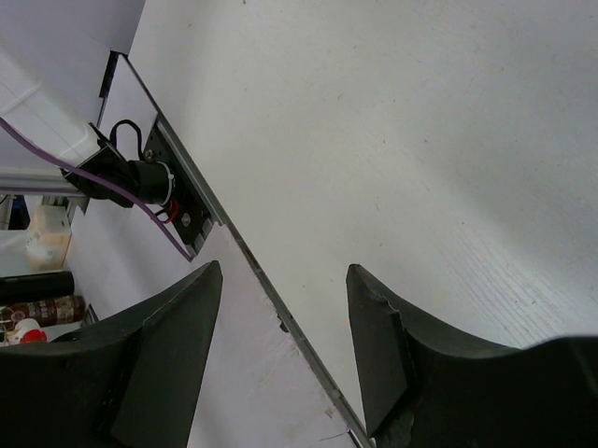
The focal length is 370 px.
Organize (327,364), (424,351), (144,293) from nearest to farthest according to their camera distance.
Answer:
(424,351) < (327,364) < (144,293)

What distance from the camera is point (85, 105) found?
0.722 metres

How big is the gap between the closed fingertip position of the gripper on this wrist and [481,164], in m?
0.191

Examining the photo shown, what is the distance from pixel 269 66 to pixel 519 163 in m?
0.281

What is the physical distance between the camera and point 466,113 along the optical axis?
26.9 centimetres

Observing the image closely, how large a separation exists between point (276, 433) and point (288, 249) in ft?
0.710

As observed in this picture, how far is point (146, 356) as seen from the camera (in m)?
0.076

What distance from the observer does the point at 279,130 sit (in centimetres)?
40.2

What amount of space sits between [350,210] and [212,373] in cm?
32.2

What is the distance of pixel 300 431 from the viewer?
39.4 cm

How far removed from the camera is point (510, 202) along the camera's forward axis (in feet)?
0.826

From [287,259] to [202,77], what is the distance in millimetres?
287

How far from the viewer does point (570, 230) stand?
23.0 centimetres

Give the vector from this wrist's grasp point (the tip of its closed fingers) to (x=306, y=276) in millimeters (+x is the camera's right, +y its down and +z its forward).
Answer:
(13, 32, 233)

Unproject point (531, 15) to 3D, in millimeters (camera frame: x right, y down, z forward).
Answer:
(153, -142, 239)

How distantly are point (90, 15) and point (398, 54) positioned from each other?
0.587 m

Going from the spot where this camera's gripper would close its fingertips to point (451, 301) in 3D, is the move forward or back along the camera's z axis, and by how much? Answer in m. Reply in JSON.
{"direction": "forward", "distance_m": 0.132}

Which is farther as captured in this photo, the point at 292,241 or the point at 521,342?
the point at 292,241

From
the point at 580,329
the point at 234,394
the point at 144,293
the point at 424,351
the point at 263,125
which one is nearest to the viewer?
the point at 424,351

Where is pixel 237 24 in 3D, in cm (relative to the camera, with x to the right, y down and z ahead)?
(-7.5, -25.1, 44.5)

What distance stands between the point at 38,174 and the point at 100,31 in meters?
0.315

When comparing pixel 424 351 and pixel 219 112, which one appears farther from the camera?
pixel 219 112

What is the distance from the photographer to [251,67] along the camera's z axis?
16.93 inches

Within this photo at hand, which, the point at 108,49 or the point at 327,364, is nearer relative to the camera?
the point at 327,364

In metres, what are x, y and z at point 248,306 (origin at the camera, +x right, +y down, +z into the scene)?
(-0.062, 0.094, 0.446)

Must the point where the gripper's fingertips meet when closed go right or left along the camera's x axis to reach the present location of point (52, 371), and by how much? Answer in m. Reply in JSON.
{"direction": "left", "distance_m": 0.026}

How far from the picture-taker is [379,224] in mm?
322
